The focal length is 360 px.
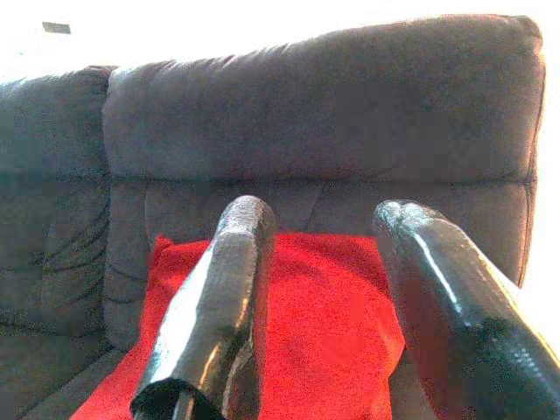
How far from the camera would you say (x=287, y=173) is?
0.47 m

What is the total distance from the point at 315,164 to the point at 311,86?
9.4 centimetres

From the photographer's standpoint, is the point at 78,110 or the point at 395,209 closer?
the point at 395,209

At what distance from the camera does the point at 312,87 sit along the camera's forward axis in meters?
0.43

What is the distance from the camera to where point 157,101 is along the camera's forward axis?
0.52 metres

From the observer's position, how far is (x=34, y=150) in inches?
24.70

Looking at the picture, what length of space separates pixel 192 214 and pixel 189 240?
3.8 centimetres

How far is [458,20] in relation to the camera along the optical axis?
38.4 cm

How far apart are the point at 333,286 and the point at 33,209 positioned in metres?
0.57

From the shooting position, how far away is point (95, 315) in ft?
1.96

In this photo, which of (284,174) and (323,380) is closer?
(323,380)

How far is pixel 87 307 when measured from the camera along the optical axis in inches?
23.68

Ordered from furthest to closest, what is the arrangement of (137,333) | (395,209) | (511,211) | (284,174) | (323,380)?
(137,333)
(284,174)
(511,211)
(323,380)
(395,209)

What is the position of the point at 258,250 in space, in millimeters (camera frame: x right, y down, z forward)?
(-4, 9, 69)

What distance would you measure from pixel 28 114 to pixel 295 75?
49.6cm

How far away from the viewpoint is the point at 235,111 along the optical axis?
1.532 ft

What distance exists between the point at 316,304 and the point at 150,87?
39.6cm

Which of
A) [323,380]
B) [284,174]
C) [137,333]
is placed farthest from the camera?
[137,333]

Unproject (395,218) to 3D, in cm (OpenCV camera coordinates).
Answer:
(2.8, 0.3, 8.6)

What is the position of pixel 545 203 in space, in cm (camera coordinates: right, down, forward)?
(29.0, -0.2, 38.5)

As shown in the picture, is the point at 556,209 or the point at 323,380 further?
the point at 556,209

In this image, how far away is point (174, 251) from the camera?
1.533ft

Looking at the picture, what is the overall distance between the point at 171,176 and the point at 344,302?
12.84 inches
